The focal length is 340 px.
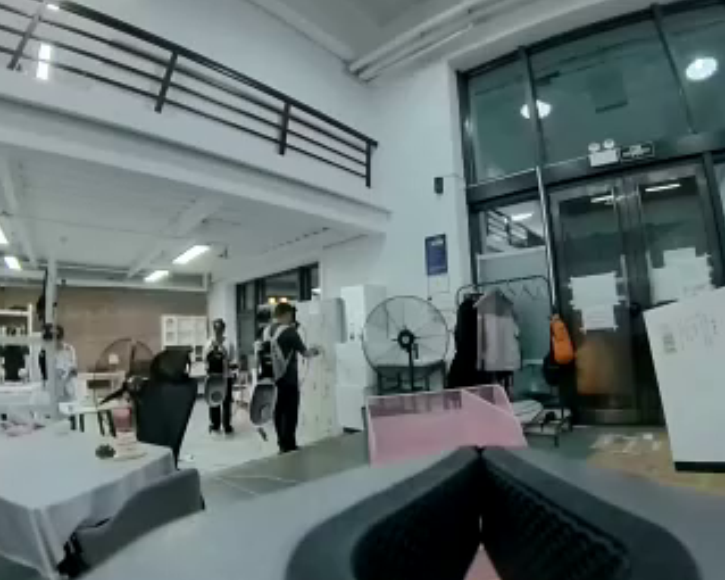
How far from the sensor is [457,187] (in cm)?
372.5

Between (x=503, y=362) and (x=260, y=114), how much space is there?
3.521 metres

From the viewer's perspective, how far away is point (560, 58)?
10.390ft

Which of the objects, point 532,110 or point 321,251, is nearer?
point 532,110

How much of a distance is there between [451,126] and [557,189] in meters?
1.522

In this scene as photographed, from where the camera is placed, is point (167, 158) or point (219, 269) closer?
point (167, 158)

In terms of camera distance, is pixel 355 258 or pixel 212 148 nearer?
pixel 212 148

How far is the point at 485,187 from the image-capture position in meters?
3.655

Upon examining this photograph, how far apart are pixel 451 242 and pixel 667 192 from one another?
229.6cm

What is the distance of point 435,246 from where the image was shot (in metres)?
3.784

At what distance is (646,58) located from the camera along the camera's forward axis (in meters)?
2.408

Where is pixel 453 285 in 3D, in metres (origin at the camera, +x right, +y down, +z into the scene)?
(0.957, -0.048, 3.580)

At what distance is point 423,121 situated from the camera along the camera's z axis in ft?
13.293

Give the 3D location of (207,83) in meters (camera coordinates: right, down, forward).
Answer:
(-1.570, -1.906, 3.045)

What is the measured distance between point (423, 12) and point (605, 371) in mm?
4905

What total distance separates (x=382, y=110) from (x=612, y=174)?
3.230 metres

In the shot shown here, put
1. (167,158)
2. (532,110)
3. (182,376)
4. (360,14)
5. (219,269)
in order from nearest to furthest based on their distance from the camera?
(182,376) → (167,158) → (532,110) → (360,14) → (219,269)

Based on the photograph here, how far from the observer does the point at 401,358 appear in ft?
11.168

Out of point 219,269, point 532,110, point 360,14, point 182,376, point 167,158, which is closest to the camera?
point 182,376

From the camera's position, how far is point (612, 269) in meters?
2.634

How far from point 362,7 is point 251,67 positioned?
5.720 ft

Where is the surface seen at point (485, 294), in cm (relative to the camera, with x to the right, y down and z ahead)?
(117.4, 4.7, 317.2)

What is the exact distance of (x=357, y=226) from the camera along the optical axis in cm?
408.4
